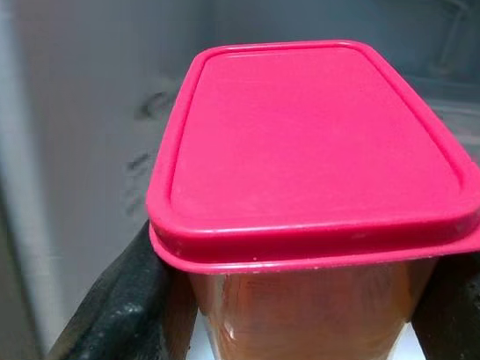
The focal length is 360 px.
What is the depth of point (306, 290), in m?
0.07
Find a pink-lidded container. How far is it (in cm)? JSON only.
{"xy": [310, 191], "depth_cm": 6.3}
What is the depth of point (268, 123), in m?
0.08
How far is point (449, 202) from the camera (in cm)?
5.9
